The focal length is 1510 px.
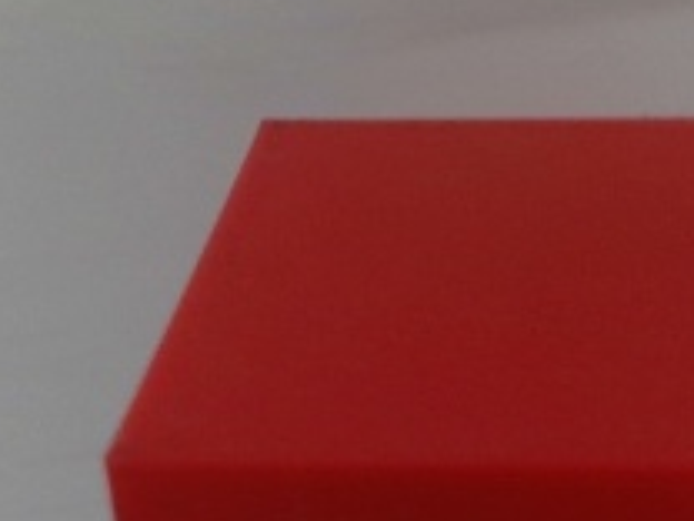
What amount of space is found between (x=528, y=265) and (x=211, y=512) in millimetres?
34

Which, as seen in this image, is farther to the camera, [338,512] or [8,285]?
[8,285]

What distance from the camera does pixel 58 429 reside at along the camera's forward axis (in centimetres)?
20.4

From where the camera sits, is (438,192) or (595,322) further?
(438,192)

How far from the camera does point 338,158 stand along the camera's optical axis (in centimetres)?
13.3

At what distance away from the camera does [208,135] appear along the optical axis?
18.9 cm

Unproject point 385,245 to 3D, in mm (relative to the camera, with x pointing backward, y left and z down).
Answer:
(-117, -3, -1)

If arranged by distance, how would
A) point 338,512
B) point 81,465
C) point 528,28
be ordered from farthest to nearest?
point 81,465, point 528,28, point 338,512

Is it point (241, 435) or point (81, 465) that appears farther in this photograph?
point (81, 465)

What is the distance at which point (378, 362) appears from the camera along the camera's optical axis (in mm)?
100

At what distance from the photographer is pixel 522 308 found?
107mm

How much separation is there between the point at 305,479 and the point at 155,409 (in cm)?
1.1

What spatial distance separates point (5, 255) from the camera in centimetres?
19.6

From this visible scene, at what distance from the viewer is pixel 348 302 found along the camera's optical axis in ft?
0.354

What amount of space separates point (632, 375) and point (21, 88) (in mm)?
112

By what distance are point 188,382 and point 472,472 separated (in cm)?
2.0

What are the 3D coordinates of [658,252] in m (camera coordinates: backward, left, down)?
(-0.115, -0.024, -0.001)

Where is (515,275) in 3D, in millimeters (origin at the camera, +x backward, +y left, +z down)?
(-111, -12, 1)

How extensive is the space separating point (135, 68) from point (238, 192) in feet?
0.209

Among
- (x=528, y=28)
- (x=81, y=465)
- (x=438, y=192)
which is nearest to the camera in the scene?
(x=438, y=192)

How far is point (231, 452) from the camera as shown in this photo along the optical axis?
9.1cm

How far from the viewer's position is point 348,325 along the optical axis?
0.344 ft
